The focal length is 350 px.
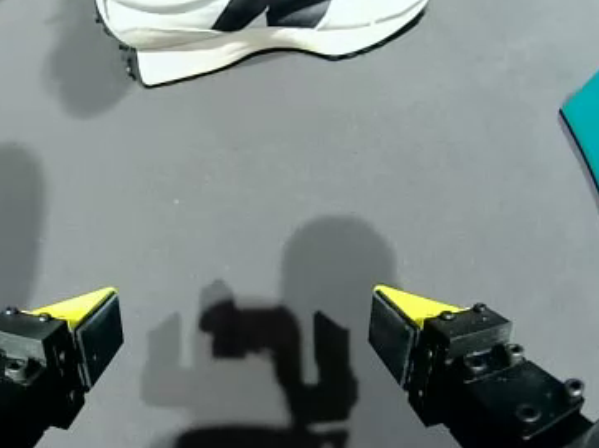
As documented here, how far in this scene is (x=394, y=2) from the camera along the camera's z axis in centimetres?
24.7

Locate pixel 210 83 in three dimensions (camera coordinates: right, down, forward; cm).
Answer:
(-6.8, -11.0, 25.4)

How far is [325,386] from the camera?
21.1cm

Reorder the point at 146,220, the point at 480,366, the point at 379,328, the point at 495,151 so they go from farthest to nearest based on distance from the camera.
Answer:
the point at 495,151
the point at 146,220
the point at 379,328
the point at 480,366

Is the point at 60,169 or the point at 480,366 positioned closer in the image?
the point at 480,366

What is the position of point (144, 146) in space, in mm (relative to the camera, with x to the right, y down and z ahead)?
(-115, -57, 240)

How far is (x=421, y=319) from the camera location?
99mm

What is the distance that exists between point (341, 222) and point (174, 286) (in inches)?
4.67

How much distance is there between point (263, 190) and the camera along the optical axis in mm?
237

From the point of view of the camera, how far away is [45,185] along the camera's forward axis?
8.97 inches

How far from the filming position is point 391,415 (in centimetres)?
20.7

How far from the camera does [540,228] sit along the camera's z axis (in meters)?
0.239

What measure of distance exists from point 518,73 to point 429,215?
0.608 feet

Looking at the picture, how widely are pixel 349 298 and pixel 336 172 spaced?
0.086 meters

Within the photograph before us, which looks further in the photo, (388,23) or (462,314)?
(388,23)

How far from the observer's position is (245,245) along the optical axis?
0.228 m

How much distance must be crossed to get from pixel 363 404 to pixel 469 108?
238 mm

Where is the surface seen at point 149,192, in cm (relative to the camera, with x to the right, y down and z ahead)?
(-10.6, -2.1, 23.2)

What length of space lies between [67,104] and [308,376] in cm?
29.1

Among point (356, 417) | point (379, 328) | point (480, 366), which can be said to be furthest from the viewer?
point (356, 417)

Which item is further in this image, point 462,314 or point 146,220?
point 146,220

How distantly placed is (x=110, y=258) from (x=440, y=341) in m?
0.216

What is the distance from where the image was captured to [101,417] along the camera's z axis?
7.65 inches
